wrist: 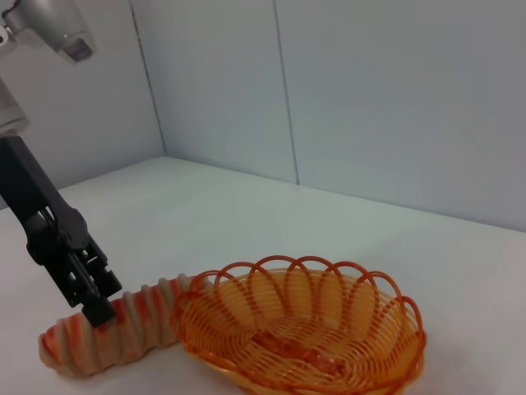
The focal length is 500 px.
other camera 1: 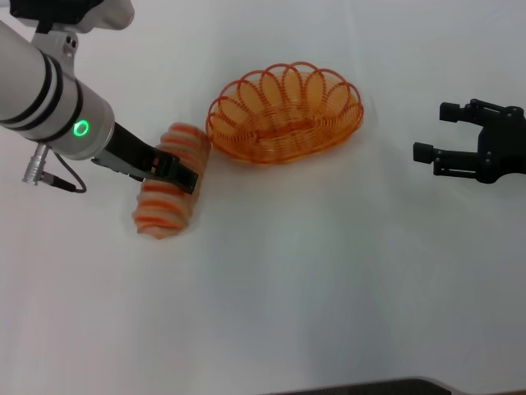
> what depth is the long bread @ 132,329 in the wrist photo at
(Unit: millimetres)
400
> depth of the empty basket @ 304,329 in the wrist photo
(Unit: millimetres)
386
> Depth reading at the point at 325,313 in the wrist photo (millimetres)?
391
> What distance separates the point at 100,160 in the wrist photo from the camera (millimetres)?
998
